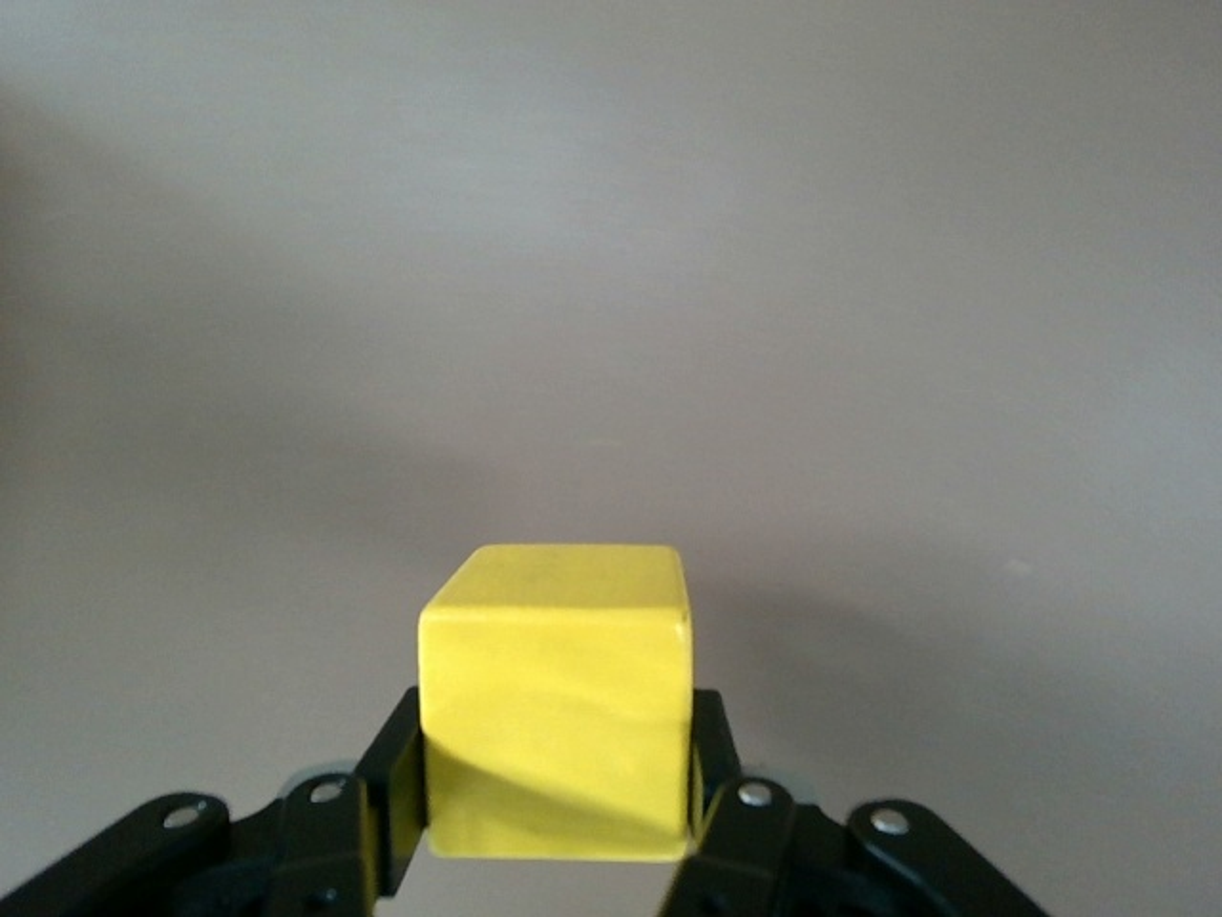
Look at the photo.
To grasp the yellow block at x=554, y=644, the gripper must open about 4.8cm.
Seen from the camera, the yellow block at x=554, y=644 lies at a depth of 13.1cm.
